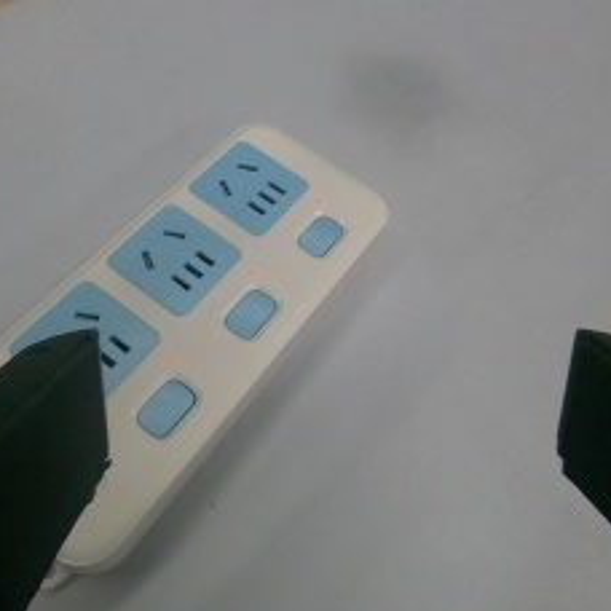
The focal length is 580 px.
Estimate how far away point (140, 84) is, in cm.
27.4
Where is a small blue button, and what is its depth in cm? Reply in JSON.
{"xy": [170, 405], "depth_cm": 17.7}
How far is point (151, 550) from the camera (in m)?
0.186
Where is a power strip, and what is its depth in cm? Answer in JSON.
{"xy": [205, 290], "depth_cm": 19.6}
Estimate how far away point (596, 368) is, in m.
0.087
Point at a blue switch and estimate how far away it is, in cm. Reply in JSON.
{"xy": [322, 234], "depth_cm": 21.4}
